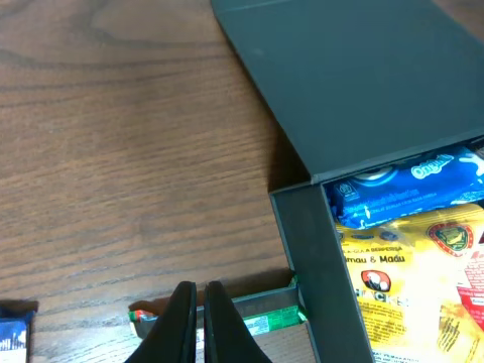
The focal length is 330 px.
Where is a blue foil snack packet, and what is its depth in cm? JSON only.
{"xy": [461, 174], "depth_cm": 21.4}
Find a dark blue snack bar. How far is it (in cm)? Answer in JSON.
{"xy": [4, 323], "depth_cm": 22.7}
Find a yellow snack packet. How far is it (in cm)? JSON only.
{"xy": [407, 255], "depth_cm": 20.6}
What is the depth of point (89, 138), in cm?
26.5
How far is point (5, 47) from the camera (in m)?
0.26
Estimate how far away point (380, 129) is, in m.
0.22
